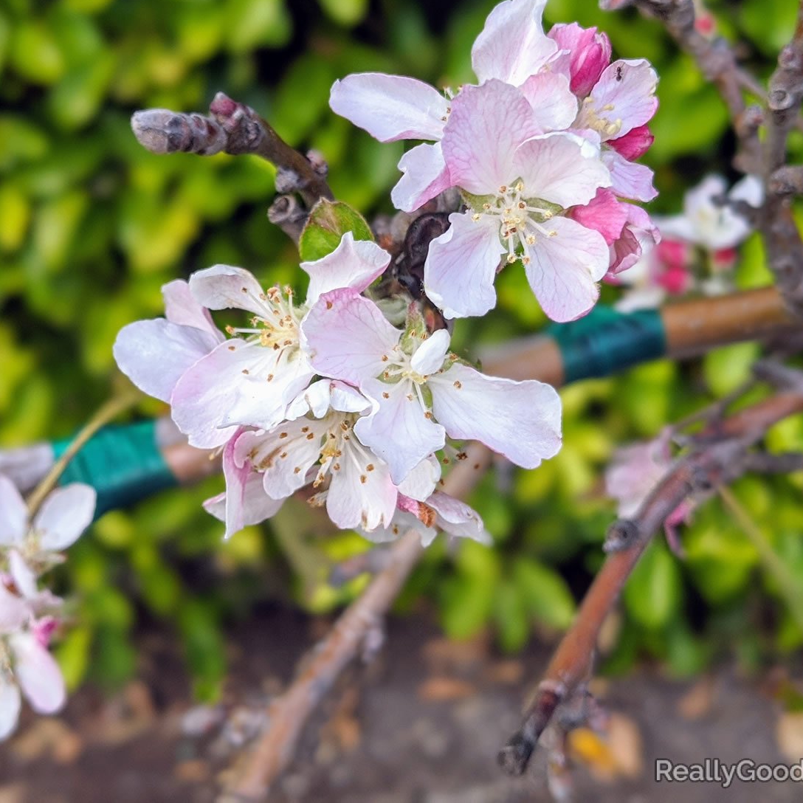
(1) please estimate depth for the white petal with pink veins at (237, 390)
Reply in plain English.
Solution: I'd estimate 18.9cm.
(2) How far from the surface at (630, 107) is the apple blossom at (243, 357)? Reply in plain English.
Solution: Best guess: 6.8cm.
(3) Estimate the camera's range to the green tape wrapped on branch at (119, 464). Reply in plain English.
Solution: Looks like 27.0cm.
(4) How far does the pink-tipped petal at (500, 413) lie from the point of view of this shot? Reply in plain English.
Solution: Maybe 18.5cm.
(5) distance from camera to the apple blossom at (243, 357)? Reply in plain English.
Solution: Somewhere near 19.2cm.
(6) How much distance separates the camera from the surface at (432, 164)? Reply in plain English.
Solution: Roughly 18.0cm.
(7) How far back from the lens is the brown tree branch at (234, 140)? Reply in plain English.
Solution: About 18.4cm.
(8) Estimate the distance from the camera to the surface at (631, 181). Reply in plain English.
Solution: That's 18.1cm.
